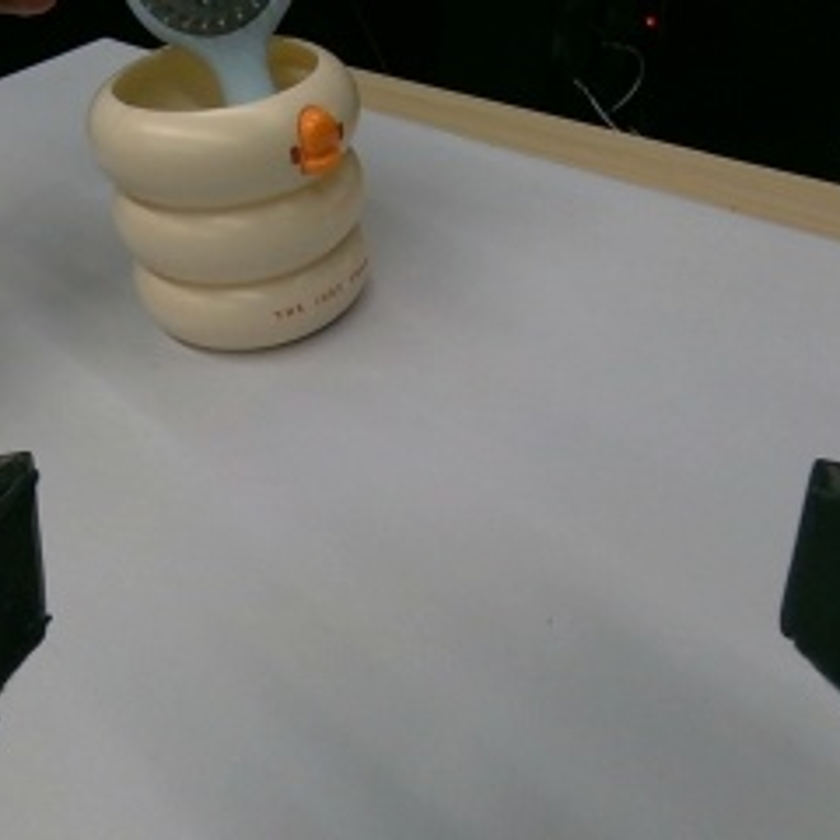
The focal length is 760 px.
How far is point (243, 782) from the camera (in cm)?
18.9
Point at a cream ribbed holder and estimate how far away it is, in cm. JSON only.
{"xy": [239, 190], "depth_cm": 26.4}
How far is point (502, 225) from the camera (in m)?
0.369
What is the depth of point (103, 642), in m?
0.224
